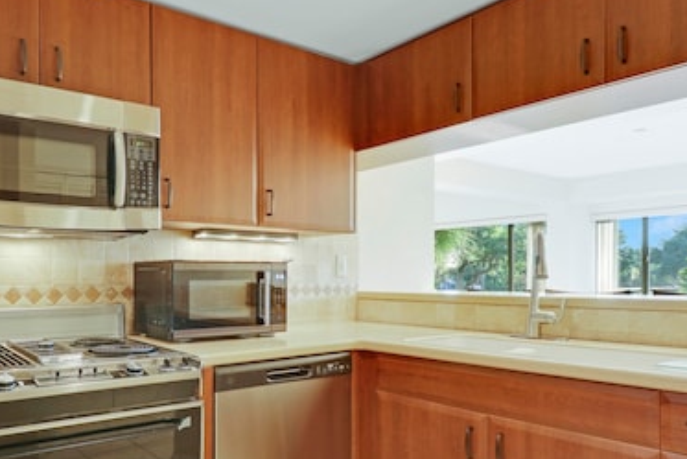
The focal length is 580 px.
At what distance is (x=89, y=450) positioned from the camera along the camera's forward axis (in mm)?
1542

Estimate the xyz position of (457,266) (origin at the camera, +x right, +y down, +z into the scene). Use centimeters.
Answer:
(164, 58, 893)

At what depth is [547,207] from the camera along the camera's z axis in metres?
8.20

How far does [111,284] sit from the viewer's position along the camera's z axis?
231 cm

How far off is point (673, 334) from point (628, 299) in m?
0.19

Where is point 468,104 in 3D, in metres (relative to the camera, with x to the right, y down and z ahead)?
(0.49, -0.50, 2.50)

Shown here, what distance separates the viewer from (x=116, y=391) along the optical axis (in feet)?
5.34

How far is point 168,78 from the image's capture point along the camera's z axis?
2.27 meters

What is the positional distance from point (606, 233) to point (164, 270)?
24.8ft

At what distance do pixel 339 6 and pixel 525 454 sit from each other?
177 centimetres

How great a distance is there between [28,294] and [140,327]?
47 cm

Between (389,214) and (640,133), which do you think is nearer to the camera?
(389,214)

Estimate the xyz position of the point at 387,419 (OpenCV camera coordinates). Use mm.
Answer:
(164, 736, 2228)

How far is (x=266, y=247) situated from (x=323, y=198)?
1.27 ft

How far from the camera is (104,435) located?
1.58 metres

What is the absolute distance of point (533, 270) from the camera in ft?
8.05

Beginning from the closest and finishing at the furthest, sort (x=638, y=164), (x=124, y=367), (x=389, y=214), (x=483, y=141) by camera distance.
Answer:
(x=124, y=367)
(x=483, y=141)
(x=389, y=214)
(x=638, y=164)

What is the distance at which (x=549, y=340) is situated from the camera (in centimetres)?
242

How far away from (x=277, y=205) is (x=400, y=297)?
2.86ft

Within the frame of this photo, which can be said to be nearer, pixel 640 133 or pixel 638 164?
pixel 640 133

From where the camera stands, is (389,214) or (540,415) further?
(389,214)

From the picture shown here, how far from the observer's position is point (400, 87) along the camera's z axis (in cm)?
279

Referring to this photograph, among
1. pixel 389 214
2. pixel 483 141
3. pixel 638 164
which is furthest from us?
pixel 638 164
